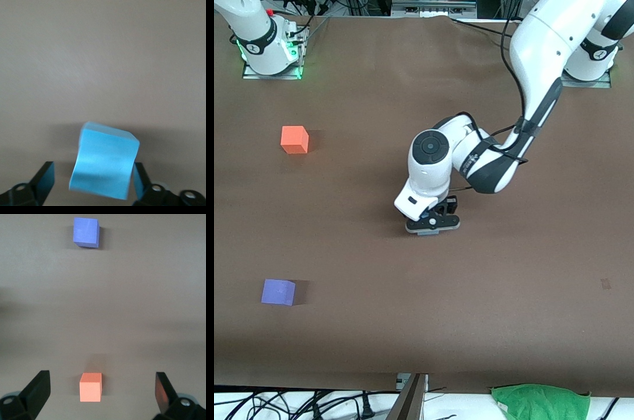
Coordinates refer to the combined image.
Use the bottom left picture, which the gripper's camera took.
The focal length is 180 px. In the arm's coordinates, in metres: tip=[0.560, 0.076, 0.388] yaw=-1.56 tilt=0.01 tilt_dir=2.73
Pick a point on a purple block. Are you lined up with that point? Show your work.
Purple block: pixel (87, 232)
Where the gripper would land: (112, 312)
Error right in the image ≈ -0.063 m
Error up in the image ≈ 0.219 m
Image right, in the arm's axes = (cos(yaw), sin(yaw)) = (cos(-1.56), sin(-1.56)) = (0.011, -1.000)
Image up, in the arm's axes = (-sin(yaw), cos(yaw)) = (1.000, 0.011)
Move = error right * image right + error up * image up = -0.063 * (0.011, -1.000) + 0.219 * (1.000, 0.011) = (0.218, 0.065) m
Target = tip + move = (0.560, 0.076) + (0.218, 0.065) = (0.778, 0.141) m
Distance to move = sqrt(0.218^2 + 0.065^2) = 0.227 m
Lined up (within 0.02 m)? 0.227 >= 0.02, so no
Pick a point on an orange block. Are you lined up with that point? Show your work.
Orange block: pixel (91, 387)
Where the gripper would land: (112, 312)
Error right in the image ≈ -0.062 m
Error up in the image ≈ -0.214 m
Image right, in the arm's axes = (cos(yaw), sin(yaw)) = (cos(-1.56), sin(-1.56)) = (0.011, -1.000)
Image up, in the arm's axes = (-sin(yaw), cos(yaw)) = (1.000, 0.011)
Move = error right * image right + error up * image up = -0.062 * (0.011, -1.000) + (-0.214) * (1.000, 0.011) = (-0.215, 0.060) m
Target = tip + move = (0.560, 0.076) + (-0.215, 0.060) = (0.345, 0.136) m
Distance to move = sqrt((-0.215)^2 + 0.060^2) = 0.223 m
Lined up (within 0.02 m)? 0.223 >= 0.02, so no
